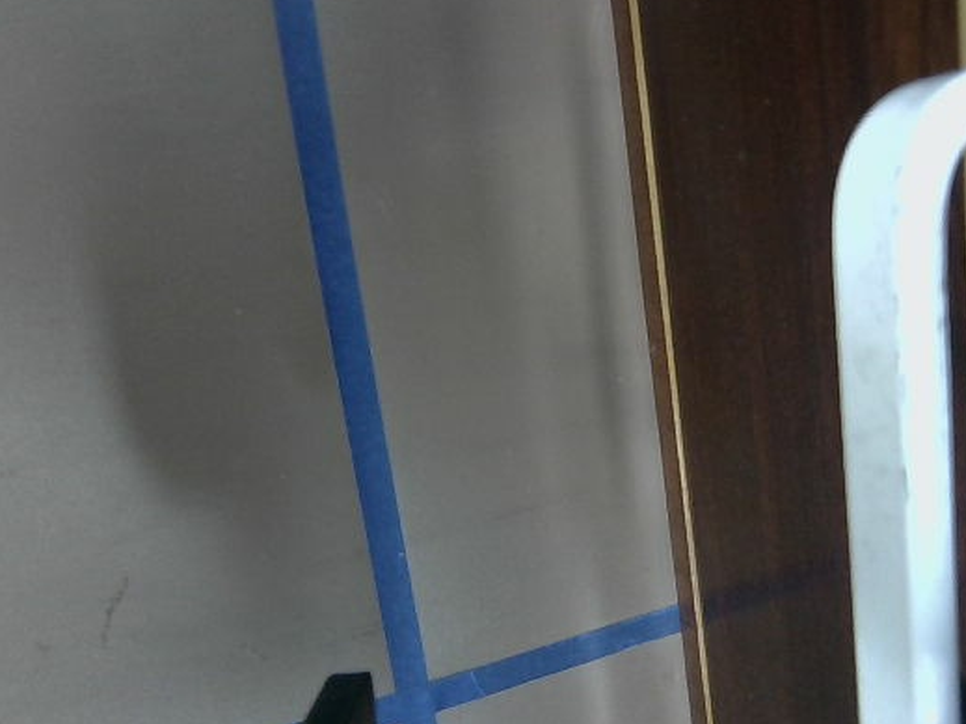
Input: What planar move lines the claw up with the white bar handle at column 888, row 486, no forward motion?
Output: right by 31 millimeters; up by 48 millimeters
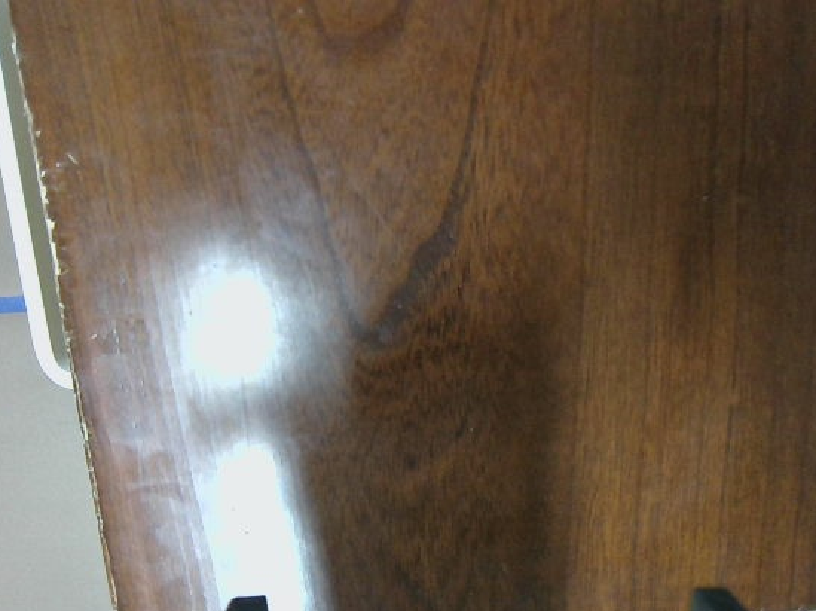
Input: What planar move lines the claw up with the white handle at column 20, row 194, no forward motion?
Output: left by 172 millimeters; up by 110 millimeters
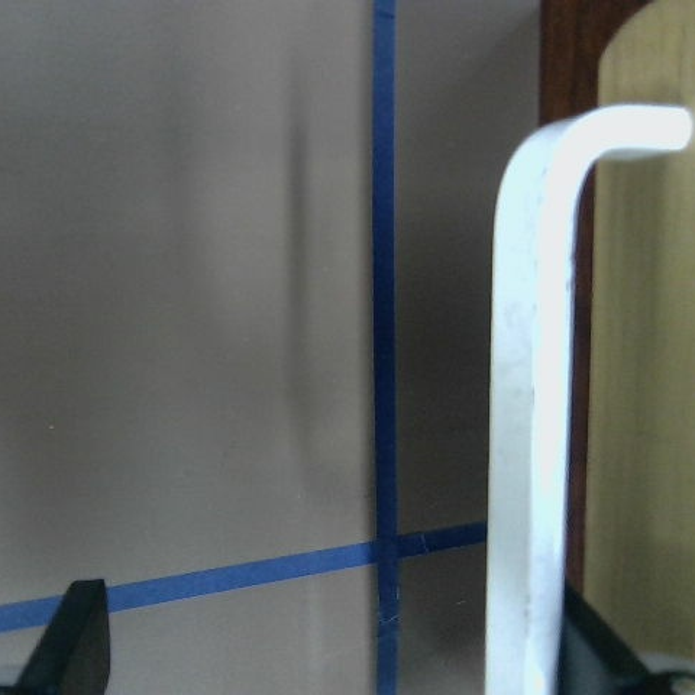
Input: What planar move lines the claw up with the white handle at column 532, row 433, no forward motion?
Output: right by 39 millimeters; up by 46 millimeters
